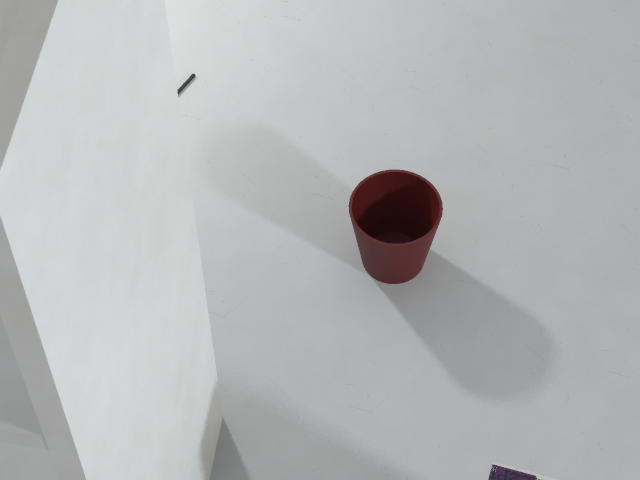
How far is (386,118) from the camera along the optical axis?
1.640 m

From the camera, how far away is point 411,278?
152.1cm

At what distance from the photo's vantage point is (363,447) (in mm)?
1420

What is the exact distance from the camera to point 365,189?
149.0 centimetres

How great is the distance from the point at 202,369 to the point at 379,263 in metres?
0.266

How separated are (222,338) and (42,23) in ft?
2.601

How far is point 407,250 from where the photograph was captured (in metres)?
1.451

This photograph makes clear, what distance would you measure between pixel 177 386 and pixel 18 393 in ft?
0.989

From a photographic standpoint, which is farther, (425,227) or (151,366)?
(425,227)

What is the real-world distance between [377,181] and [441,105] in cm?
19.5

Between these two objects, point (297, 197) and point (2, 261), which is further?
point (297, 197)

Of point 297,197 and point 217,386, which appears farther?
point 297,197

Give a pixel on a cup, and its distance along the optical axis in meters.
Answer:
(395, 221), 1.540 meters

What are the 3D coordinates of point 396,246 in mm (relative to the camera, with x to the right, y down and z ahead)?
(73, 6, 1440)

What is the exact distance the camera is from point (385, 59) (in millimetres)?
1688

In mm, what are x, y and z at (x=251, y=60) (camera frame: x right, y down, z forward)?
(-77, -201, 1689)

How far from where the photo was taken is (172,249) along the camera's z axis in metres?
1.091

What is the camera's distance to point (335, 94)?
166.0 centimetres
